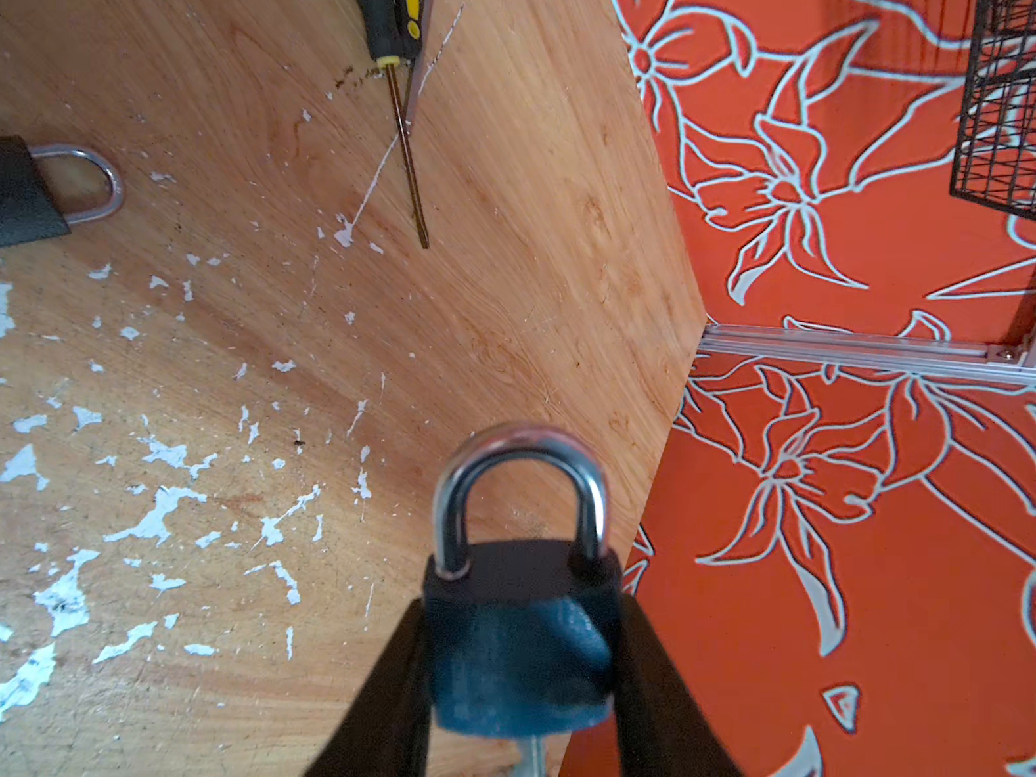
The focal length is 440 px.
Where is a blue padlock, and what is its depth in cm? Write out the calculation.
Pixel: (523, 614)
Opposite edges: (518, 738), (525, 424)
Size in pixels = √((525 - 518)² + (738 - 424)²) = 314 px
Actual size ≈ 5.9 cm
Distance = focal length × actual size / size in pixels = 440 × 5.9 / 314 = 8.3 cm
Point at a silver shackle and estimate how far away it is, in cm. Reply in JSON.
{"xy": [510, 441], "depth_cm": 7.4}
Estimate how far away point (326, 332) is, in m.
0.253
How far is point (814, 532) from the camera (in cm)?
59.4
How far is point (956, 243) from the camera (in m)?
0.499
